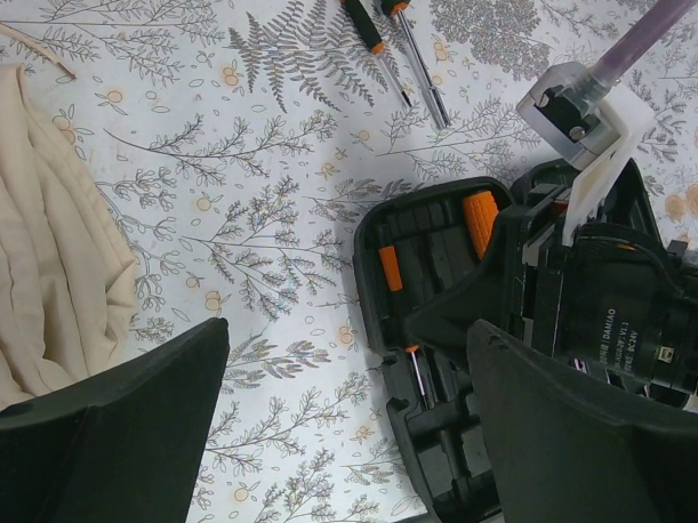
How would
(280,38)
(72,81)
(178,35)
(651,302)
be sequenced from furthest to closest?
1. (280,38)
2. (178,35)
3. (72,81)
4. (651,302)

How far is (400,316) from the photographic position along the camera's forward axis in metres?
0.322

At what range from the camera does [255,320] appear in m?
0.314

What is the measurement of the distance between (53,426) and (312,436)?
0.276 metres

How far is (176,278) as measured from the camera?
29.9cm

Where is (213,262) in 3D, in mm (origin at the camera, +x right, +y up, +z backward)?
(-94, -1, -308)

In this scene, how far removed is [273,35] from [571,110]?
24.3 centimetres

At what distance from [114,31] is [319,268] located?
211 mm

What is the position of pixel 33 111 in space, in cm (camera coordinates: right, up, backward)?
(-19.2, 9.1, -27.2)

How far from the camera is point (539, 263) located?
18.3 cm

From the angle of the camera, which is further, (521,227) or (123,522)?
(521,227)

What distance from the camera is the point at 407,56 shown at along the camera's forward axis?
372 millimetres

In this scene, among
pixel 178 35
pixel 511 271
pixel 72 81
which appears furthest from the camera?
pixel 178 35

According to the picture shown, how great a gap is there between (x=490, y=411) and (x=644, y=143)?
0.460 m

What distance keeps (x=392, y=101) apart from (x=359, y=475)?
0.967 feet

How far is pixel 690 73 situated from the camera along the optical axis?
490 mm

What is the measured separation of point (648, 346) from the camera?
0.176 m

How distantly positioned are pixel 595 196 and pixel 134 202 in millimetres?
269

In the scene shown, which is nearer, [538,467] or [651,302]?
[538,467]

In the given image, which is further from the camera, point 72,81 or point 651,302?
point 72,81

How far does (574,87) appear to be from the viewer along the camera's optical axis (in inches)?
6.68

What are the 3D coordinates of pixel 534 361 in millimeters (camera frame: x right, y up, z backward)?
(43, -23, -102)

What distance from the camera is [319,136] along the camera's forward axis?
34.0 cm
